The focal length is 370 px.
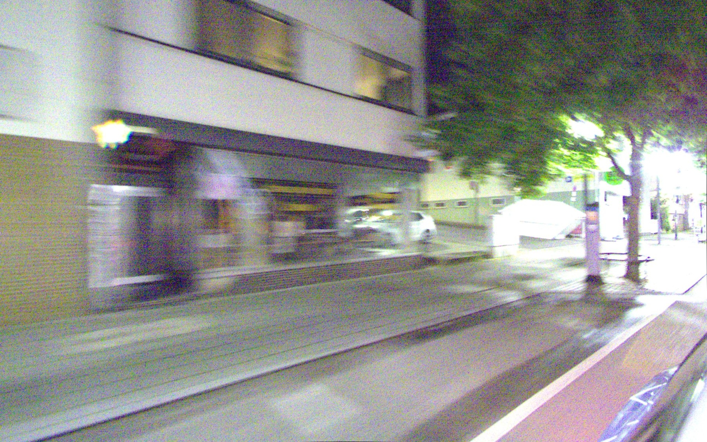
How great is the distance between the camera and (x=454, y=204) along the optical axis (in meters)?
29.0

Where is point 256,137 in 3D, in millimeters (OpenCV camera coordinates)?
(-1781, -1479, 7075)

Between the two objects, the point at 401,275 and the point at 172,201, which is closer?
the point at 172,201

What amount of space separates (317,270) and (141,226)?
398 cm

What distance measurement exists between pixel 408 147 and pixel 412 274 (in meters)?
3.46

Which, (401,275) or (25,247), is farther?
(401,275)

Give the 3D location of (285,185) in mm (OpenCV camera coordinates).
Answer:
(-1335, -638, 7749)

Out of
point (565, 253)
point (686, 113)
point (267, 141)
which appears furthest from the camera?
point (565, 253)

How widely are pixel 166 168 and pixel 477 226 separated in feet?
71.3

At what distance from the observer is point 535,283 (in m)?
8.39

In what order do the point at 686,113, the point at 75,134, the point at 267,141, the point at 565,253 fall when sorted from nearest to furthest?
the point at 75,134 < the point at 267,141 < the point at 686,113 < the point at 565,253

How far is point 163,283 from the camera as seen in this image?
7.96 metres

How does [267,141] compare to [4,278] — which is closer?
[4,278]

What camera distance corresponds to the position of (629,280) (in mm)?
8589

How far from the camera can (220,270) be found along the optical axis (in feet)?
22.4

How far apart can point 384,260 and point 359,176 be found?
2220 mm

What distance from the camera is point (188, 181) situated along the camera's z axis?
718 centimetres

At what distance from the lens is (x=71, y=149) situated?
5411 mm

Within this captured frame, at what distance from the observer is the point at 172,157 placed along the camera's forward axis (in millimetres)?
7709

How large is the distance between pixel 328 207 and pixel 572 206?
14.6 m

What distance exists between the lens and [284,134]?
7760mm

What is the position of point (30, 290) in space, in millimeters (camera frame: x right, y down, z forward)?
(-4433, 984, 5083)

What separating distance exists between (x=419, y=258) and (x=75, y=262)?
7.96m
